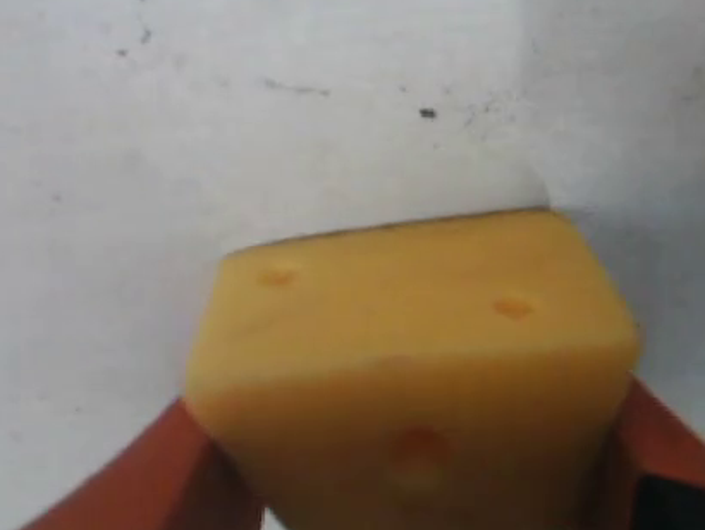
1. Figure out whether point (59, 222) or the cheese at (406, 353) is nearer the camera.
cheese at (406, 353)
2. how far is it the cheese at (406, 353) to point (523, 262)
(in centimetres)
2.3
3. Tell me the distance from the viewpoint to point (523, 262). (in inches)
4.0
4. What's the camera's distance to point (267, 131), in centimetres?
11.0
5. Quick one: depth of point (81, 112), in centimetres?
10.7
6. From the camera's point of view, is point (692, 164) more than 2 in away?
yep
